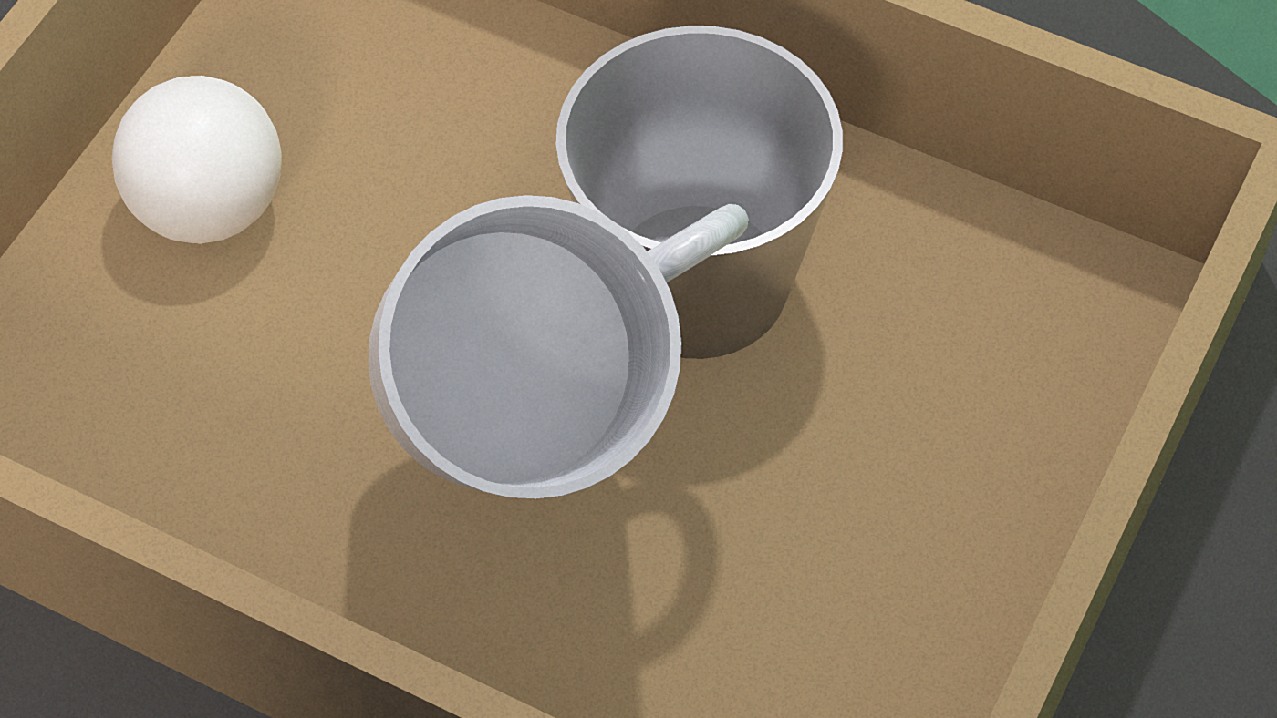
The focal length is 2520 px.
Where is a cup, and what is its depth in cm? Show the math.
Position in the image: (701, 154)
Opposite edges: (627, 41), (794, 280)
Size in the image = √((794 − 627)² + (280 − 41)²) = 292 px
Physical size ≈ 9.4 cm
Depth = focal length × physical size ÷ size in the image = 2520 × 9.4 ÷ 292 = 81.1 cm
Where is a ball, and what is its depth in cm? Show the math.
Position in the image: (196, 159)
Opposite edges: (137, 100), (256, 219)
Size in the image = √((256 − 137)² + (219 − 100)²) = 168 px
Physical size ≈ 5.6 cm
Depth = focal length × physical size ÷ size in the image = 2520 × 5.6 ÷ 168 = 84.0 cm
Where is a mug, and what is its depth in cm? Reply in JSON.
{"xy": [534, 343], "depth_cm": 77.6}
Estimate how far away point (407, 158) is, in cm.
88.9
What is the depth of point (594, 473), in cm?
69.2
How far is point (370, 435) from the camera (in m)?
0.83
